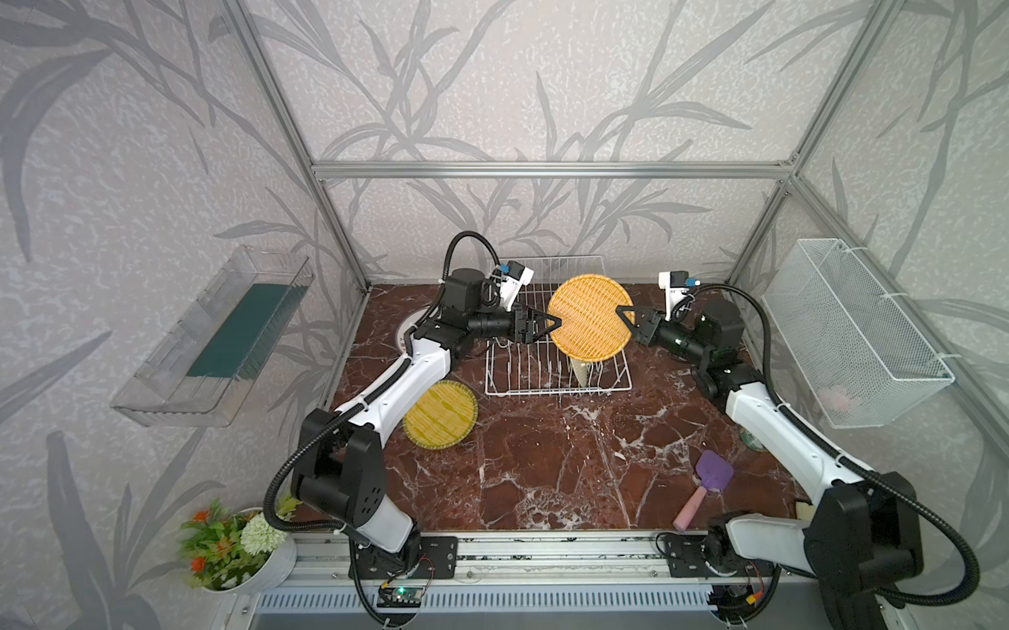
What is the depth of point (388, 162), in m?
0.959
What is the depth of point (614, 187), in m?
1.031
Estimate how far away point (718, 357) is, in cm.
63.2
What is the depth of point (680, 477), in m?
0.858
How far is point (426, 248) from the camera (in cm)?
117.6
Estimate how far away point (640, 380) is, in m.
1.014
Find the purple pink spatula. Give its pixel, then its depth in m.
(712, 471), 0.856 m
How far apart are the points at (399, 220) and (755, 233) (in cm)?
102.0
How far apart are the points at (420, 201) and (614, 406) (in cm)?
74.8
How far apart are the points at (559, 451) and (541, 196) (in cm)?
66.2
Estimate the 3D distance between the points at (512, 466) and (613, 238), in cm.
70.6
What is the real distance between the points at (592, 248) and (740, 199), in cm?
42.0
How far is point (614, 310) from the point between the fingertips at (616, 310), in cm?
0.6
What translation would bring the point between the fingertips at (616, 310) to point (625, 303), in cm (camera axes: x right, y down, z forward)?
1.5, -1.3, -0.7
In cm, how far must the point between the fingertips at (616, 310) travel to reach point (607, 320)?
2.8
